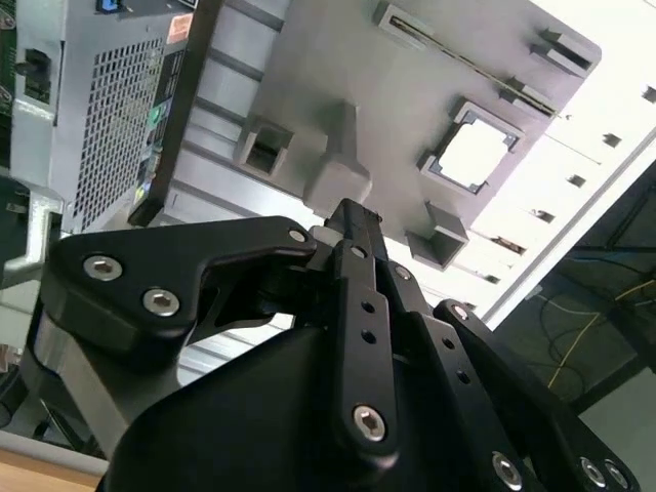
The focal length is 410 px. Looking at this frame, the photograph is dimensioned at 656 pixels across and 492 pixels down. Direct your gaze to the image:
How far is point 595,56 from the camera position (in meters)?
0.273

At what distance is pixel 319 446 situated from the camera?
0.204 ft

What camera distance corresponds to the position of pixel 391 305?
0.111 m

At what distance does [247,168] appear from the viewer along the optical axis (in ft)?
1.014

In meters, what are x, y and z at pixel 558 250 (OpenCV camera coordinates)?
(0.222, 0.006, 0.386)

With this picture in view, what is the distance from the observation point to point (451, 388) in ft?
0.254

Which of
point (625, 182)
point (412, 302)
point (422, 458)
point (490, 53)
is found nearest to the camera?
point (422, 458)

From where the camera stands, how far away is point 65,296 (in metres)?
0.066

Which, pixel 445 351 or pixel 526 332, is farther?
pixel 526 332

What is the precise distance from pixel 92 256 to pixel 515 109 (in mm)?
324

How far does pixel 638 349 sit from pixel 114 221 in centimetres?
152.7

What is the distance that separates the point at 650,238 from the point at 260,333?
4.408 ft

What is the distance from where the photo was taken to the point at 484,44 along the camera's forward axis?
291 millimetres

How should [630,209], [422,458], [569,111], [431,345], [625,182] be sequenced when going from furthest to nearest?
[630,209] → [625,182] → [569,111] → [431,345] → [422,458]

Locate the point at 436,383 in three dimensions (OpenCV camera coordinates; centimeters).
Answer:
(2.2, 2.8, 8.1)

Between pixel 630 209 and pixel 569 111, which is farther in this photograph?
pixel 630 209

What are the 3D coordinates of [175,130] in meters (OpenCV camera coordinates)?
(-0.120, -0.090, 0.322)

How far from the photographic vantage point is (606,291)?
1.378 m

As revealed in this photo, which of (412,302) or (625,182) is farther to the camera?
(625,182)

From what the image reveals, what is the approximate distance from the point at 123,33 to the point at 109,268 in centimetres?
17.3

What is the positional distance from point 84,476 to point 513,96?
1.127 meters

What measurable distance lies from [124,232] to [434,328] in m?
0.071

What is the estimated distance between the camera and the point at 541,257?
1.286 ft
